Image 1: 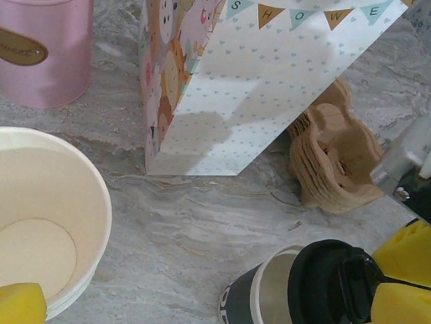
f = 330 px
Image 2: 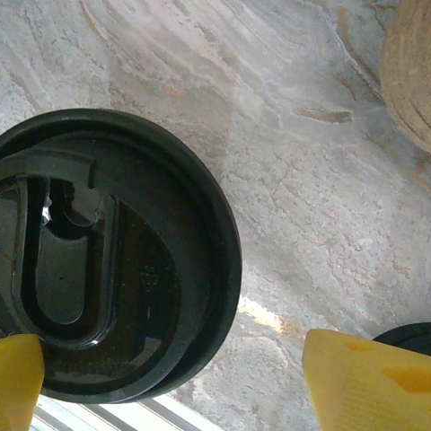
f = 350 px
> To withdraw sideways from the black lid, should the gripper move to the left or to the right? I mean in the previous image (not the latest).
Left
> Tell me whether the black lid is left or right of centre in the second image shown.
Left
